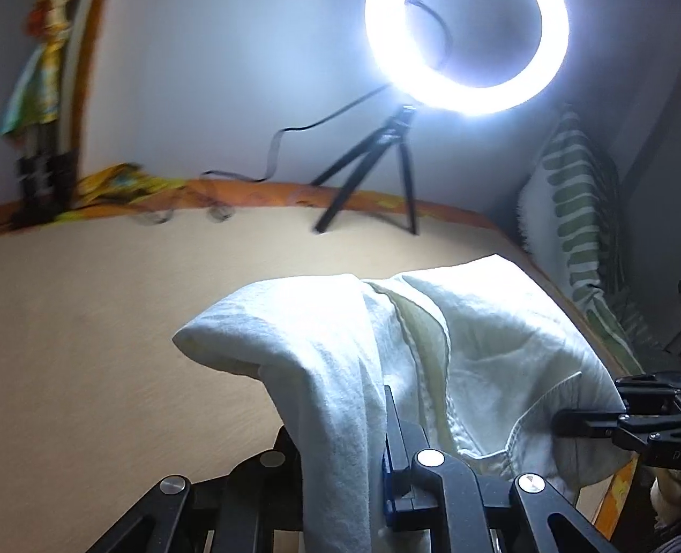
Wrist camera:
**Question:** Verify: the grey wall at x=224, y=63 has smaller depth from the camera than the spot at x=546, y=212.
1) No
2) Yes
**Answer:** 2) Yes

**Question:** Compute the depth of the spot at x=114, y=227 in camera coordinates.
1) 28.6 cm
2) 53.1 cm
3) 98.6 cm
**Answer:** 1) 28.6 cm

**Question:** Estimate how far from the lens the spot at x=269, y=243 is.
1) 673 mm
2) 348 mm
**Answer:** 2) 348 mm

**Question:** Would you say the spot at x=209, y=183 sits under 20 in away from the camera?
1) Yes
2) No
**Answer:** 1) Yes

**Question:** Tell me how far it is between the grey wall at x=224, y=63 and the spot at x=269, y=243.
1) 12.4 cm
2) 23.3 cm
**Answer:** 2) 23.3 cm

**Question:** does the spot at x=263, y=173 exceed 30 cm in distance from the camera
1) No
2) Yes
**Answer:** 2) Yes

